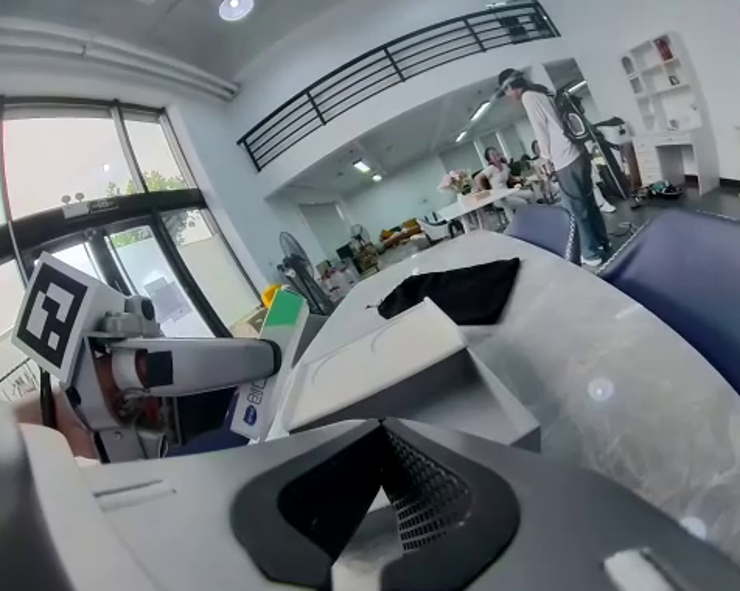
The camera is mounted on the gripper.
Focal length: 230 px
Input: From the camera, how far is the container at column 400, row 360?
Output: 26.7 cm.
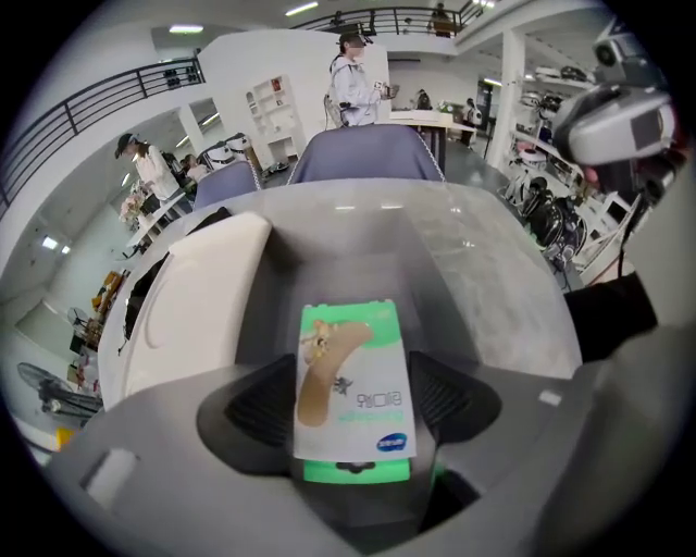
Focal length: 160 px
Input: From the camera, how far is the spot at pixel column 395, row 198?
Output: 24.5 cm.
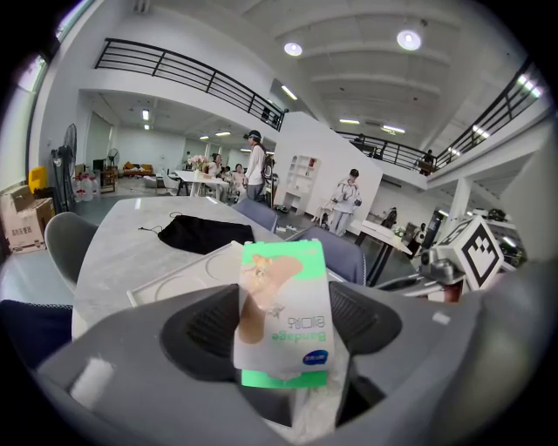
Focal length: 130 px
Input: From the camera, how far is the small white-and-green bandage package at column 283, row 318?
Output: 7.6 cm.
